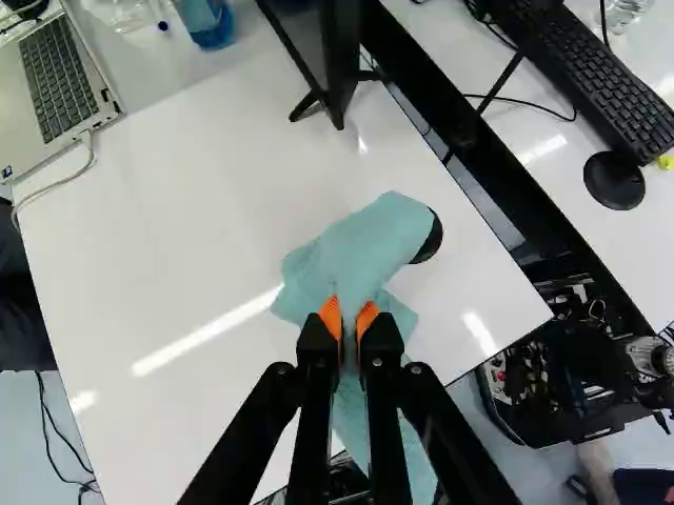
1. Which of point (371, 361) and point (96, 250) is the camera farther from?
point (96, 250)
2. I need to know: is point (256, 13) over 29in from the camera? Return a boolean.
False
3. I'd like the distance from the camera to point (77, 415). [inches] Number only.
12.0
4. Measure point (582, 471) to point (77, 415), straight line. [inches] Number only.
60.2
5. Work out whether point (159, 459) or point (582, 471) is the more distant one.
point (582, 471)
